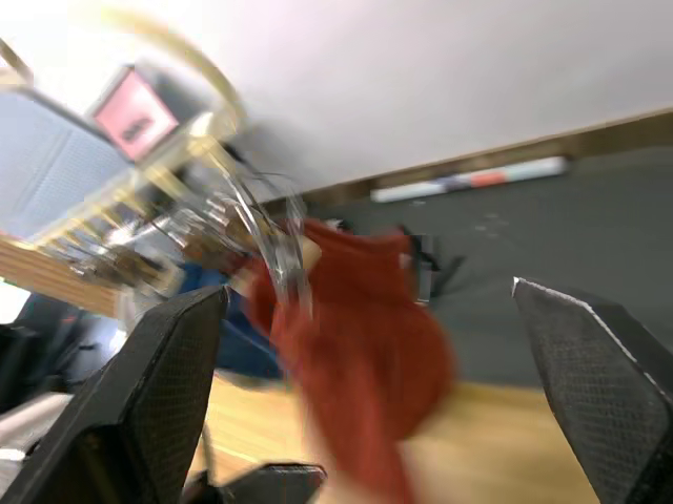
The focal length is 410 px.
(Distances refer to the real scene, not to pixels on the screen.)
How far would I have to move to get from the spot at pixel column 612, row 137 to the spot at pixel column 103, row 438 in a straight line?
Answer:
about 110.3 centimetres
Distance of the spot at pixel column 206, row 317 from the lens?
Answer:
about 8.9 centimetres
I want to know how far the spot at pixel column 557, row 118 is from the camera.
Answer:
about 92.9 centimetres
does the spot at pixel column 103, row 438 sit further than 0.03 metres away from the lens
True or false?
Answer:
true
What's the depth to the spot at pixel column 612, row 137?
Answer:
about 90.5 centimetres
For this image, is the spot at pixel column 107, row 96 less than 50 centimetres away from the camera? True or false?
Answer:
false
